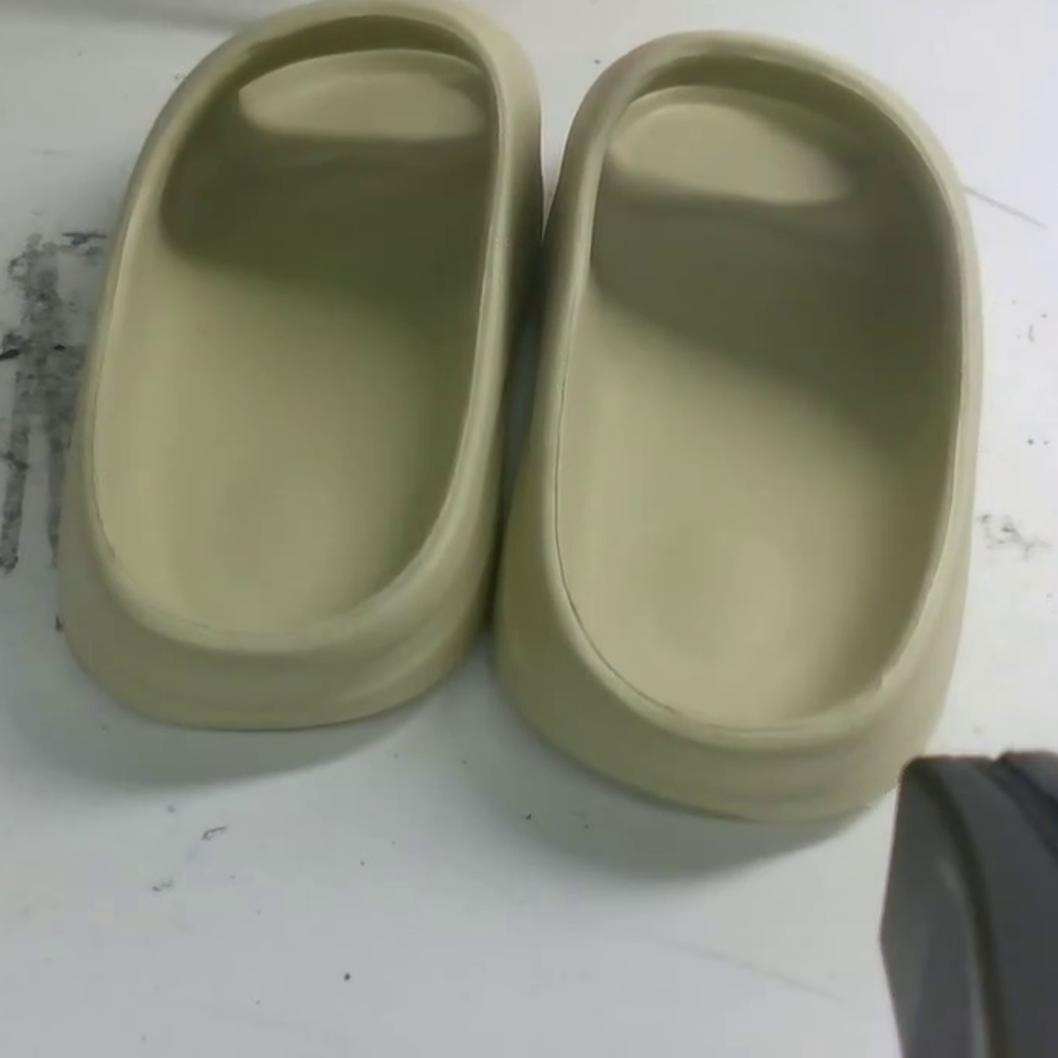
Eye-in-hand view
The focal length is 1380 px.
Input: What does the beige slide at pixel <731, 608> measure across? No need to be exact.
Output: around 9 centimeters
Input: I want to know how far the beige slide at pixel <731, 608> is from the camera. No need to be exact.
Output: around 27 centimeters
